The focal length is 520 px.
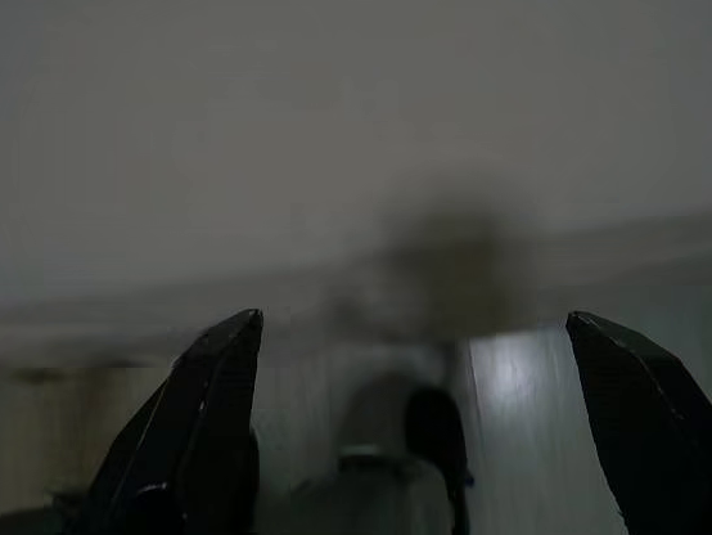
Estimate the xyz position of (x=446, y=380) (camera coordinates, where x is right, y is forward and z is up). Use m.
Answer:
(0.105, 0.601, -0.130)

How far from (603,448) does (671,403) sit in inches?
0.89

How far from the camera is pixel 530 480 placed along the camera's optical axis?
0.560m

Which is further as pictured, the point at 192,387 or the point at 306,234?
the point at 306,234

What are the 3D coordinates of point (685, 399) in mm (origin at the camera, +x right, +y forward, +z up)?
(49, 76, -20)

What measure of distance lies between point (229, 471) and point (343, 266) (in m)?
0.129

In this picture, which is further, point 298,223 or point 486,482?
point 486,482

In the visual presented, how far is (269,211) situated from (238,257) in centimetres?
2.3

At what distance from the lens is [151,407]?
80 mm

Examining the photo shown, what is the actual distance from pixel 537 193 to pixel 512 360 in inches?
16.72

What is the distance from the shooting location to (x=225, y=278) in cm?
21.7

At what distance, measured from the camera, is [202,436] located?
76 mm

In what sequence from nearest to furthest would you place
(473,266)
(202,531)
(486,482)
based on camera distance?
(202,531)
(473,266)
(486,482)

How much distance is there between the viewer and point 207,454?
0.077 meters

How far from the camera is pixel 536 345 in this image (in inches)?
23.20

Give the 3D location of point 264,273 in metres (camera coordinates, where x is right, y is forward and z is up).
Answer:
(-0.037, 0.215, -0.002)

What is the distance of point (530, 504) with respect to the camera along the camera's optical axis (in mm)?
557

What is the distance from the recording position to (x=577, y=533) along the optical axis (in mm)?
540

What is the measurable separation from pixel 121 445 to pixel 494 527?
0.582m

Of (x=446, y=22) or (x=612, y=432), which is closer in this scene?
(x=612, y=432)

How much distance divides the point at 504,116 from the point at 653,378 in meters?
0.152

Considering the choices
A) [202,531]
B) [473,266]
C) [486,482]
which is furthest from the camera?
[486,482]

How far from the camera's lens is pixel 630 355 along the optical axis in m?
0.085
